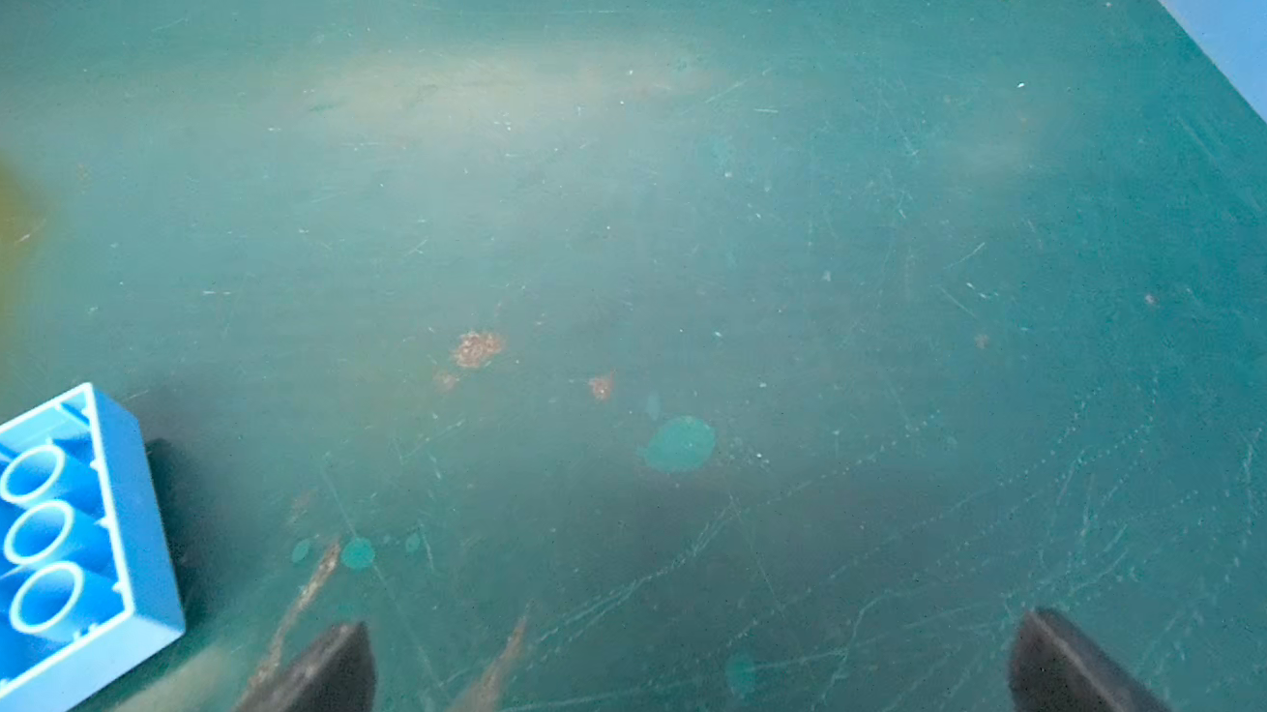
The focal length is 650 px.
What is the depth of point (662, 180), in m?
0.235
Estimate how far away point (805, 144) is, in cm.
24.6
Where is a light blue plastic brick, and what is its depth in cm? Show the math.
Location: (61, 575)
Edge pixels: (10, 422), (76, 704)
Size in the image = √((76 - 10)² + (704 - 422)²) = 290 px
True size ≈ 6.5 cm
Depth = focal length · true size / size in the image = 650 · 6.5 / 290 = 14.6 cm
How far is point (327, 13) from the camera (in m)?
0.300
